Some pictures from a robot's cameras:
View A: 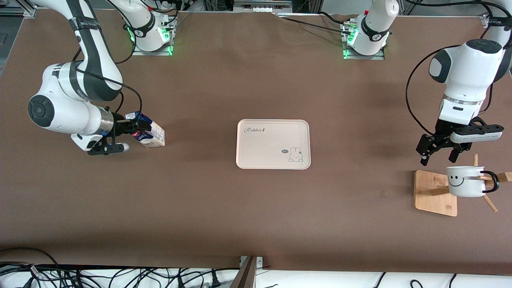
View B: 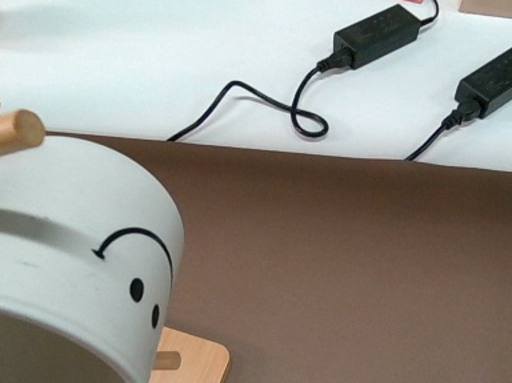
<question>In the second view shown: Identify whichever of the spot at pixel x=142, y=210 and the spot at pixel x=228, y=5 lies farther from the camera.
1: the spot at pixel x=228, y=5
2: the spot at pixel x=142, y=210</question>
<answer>1</answer>
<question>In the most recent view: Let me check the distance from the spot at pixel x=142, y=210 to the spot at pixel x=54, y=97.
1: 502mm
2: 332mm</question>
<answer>1</answer>
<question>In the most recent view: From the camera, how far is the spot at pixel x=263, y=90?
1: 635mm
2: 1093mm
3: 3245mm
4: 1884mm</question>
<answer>1</answer>
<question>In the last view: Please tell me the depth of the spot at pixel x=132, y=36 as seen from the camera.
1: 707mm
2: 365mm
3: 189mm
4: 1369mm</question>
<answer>1</answer>
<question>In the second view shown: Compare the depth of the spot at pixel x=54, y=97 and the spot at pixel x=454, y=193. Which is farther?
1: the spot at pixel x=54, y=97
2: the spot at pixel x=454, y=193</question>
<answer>1</answer>
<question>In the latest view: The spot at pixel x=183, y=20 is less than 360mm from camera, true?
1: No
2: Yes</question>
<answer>1</answer>
